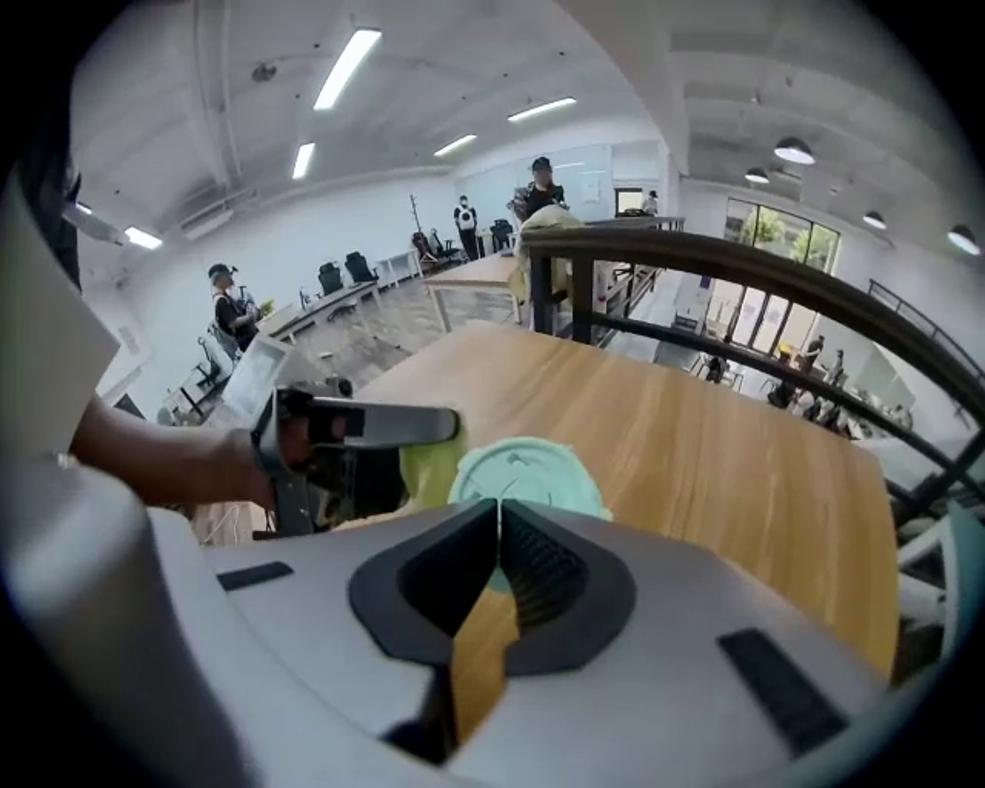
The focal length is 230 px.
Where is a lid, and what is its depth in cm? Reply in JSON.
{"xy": [527, 471], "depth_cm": 14.2}
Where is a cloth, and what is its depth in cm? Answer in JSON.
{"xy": [428, 468], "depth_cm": 14.8}
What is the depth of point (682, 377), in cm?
40.9
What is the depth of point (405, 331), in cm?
278.5
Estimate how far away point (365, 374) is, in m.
2.161
